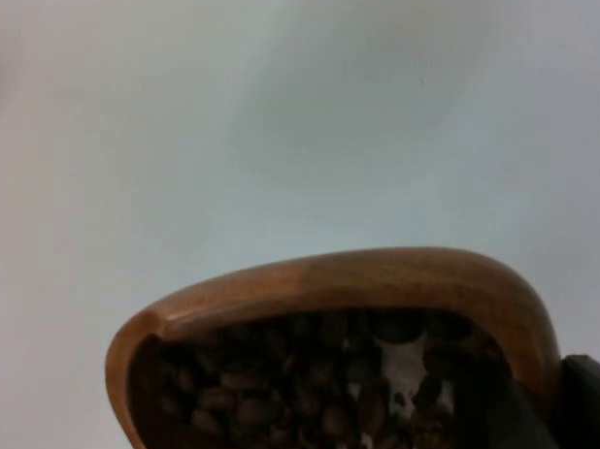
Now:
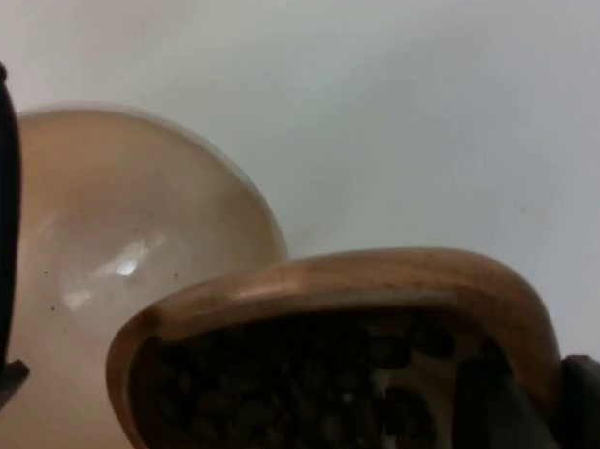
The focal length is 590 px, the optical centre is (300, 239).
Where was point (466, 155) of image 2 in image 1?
out of view
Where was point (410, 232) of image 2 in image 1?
[113, 21]
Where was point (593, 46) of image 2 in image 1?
out of view
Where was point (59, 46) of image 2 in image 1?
out of view
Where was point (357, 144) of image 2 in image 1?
out of view
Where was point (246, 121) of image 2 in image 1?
out of view
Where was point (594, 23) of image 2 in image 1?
out of view
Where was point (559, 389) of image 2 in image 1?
on the gripper
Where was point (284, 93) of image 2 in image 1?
out of view
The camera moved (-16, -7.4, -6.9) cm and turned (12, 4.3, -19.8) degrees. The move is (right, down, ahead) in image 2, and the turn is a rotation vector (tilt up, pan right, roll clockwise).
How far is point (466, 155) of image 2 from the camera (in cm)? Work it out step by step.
Same point in image 1: out of view, so can't triangulate
Estimated depth ≈ 39.8 cm
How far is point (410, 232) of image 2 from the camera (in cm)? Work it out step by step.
Same point in image 1: (113, 21)
Lens distortion: small
Without the rotation = (113, 21) rotated by (-12, -4.3, 19.8) degrees = (139, 93)
Shift in x = 139 - 410 = -271 px
Pixels from centre = 139 - 300 = -161 px
Depth = (focal length × move right - pixels from centre × move ahead) / shift = (590 × (-16) - (-161) × (-6.9)) / (-271) = (-9440 - 1110.9) / (-271) = -10550.9 / (-271) = 38.9 cm
